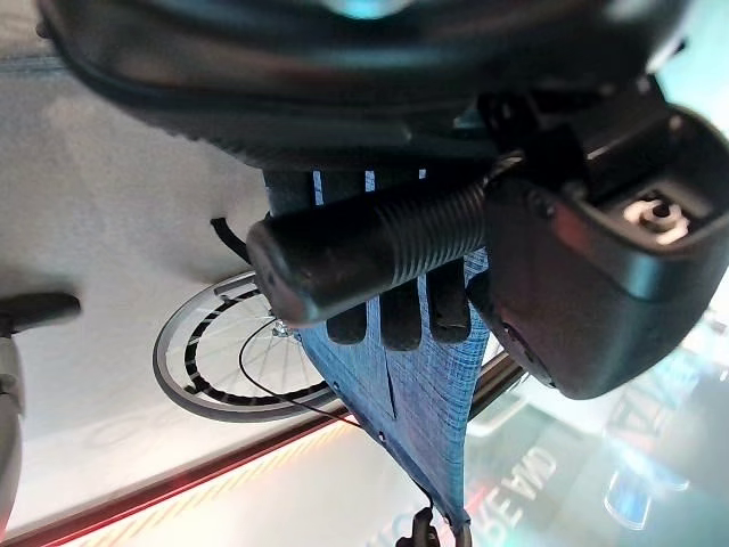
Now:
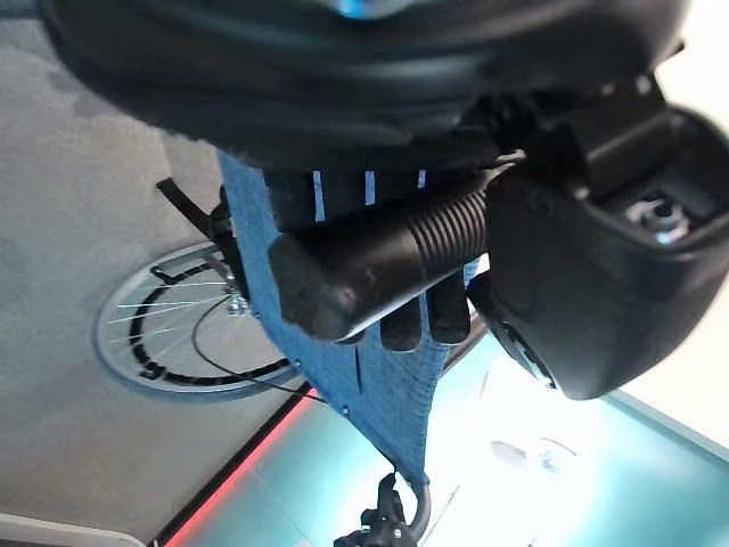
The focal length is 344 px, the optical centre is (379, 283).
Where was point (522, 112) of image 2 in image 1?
on the gripper
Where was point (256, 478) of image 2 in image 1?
hidden
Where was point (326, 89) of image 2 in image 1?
on the gripper
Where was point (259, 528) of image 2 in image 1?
hidden
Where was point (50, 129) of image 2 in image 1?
[222, 170]
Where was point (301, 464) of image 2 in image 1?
hidden
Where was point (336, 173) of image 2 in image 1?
on the gripper
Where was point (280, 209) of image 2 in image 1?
on the gripper
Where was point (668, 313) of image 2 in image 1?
on the gripper
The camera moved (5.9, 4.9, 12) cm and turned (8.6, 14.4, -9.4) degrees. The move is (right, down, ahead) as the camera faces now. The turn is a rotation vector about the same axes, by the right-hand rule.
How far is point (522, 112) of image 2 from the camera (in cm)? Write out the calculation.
Match in image 1: it moves with the camera, so can't triangulate
Depth by eye ≈ 5.6 cm
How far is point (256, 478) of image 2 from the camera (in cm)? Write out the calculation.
Match in image 1: hidden, so can't triangulate
Depth by eye ≈ 140.6 cm
